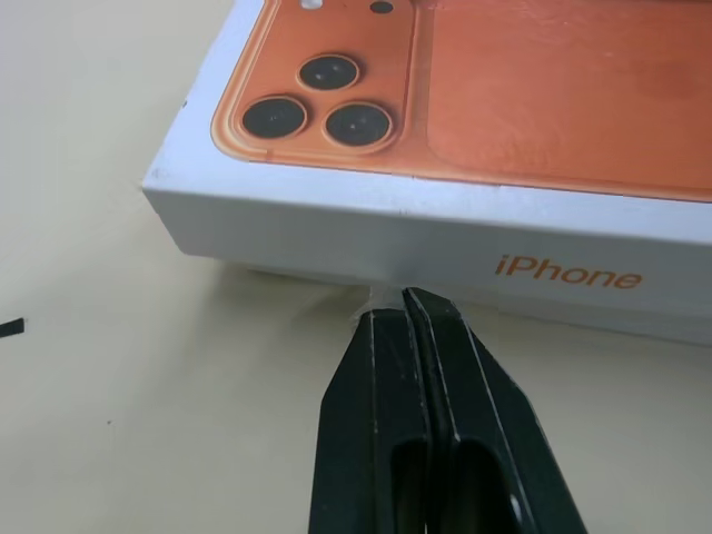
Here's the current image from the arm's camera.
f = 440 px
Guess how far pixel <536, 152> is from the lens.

9.1 centimeters.

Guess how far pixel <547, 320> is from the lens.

12.3 centimeters.

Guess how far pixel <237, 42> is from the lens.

11.6 centimeters.

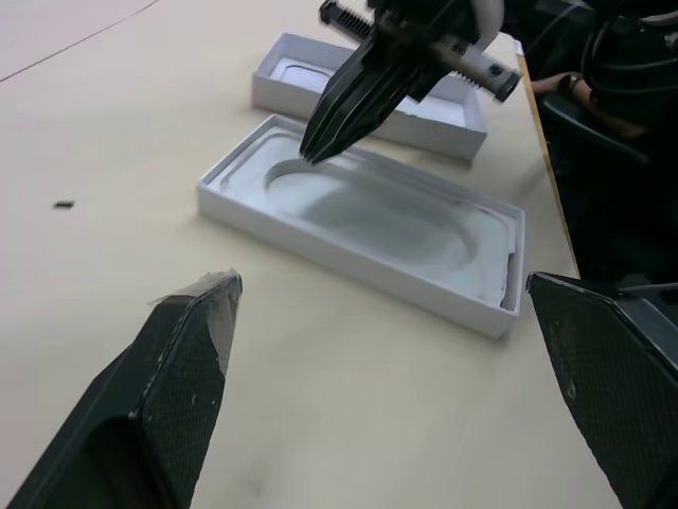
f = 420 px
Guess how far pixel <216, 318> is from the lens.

8.3 centimeters.

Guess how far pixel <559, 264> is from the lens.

28.7 centimeters.

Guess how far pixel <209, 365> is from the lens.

7.9 centimeters.

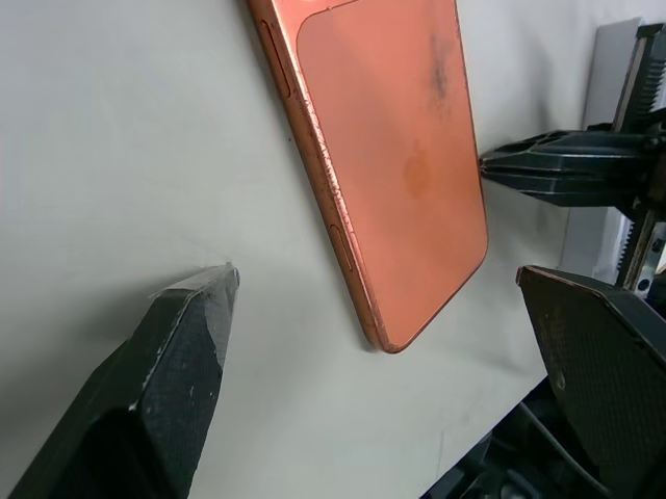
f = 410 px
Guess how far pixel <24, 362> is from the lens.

8.1 centimeters.

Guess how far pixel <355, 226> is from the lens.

11.9 centimeters.

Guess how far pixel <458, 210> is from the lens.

15.6 centimeters.

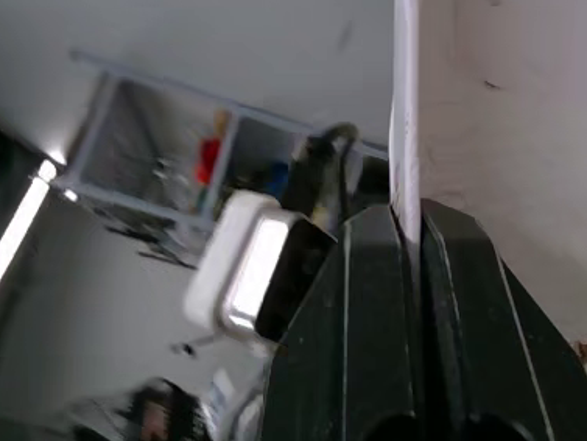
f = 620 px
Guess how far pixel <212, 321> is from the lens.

17.8 centimeters.

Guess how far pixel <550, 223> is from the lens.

11.6 centimeters.

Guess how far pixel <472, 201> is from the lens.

11.7 centimeters.

